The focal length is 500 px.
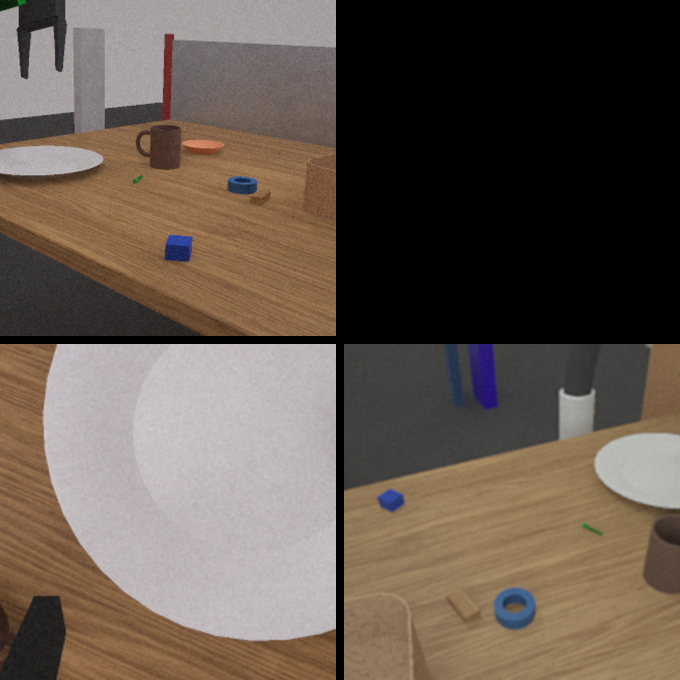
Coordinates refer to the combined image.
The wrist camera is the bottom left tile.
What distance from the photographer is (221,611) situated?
0.332 m

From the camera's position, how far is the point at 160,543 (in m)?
0.338

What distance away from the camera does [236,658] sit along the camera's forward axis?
358mm

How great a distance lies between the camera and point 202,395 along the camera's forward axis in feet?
1.015

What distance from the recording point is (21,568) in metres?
0.382

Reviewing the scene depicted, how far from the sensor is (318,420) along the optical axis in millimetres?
297

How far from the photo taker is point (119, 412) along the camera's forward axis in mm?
322

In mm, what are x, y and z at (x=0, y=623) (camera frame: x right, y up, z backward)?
(-128, -85, -388)

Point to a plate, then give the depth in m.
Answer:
[265, 436], 0.307 m

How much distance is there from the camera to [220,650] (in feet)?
1.181
